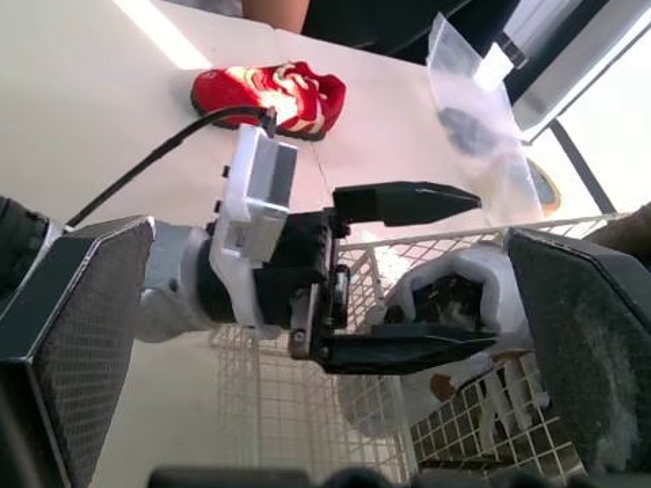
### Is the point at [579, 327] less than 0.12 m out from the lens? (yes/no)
Yes.

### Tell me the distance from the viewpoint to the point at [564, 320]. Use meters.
It's roughly 0.085 m from the lens.

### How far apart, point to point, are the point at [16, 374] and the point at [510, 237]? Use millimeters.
About 89 mm.

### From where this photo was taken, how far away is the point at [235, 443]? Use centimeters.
The depth is 36.4 cm.

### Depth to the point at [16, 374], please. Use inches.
Depth: 2.3 in.

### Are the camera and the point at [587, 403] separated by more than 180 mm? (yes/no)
No.

